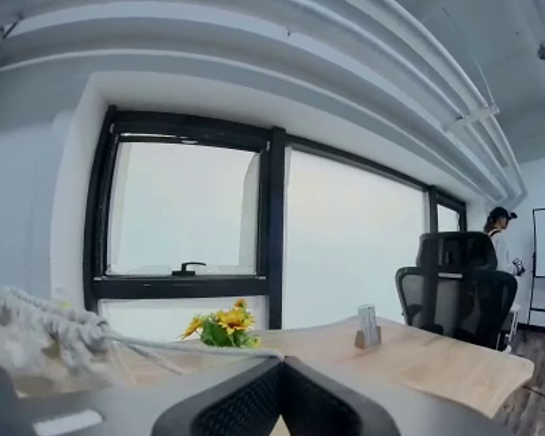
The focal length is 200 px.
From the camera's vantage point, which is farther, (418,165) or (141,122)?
(418,165)

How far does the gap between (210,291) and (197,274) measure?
11.9 cm

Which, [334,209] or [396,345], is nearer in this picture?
[396,345]

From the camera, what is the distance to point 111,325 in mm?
769

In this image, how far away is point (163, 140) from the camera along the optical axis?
0.980 metres

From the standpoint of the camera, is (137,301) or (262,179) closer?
(137,301)

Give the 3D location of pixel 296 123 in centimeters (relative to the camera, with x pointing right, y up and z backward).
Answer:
(12.7, 53.0, -112.0)

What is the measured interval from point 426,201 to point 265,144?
1673 mm

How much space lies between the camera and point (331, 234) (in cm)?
125.4

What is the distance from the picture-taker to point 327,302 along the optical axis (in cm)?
115.7

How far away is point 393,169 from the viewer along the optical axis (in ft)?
5.071

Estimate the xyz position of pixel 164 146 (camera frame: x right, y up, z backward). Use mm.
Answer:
(-561, 386, -1014)

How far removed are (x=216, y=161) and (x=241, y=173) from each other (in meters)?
0.154

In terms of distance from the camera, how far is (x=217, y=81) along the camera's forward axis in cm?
81.8

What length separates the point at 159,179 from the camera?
3.267 feet

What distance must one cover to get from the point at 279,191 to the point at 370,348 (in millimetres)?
852

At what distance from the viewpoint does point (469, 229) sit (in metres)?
1.952

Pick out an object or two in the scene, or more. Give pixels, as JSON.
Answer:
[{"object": "string", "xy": [160, 345]}]
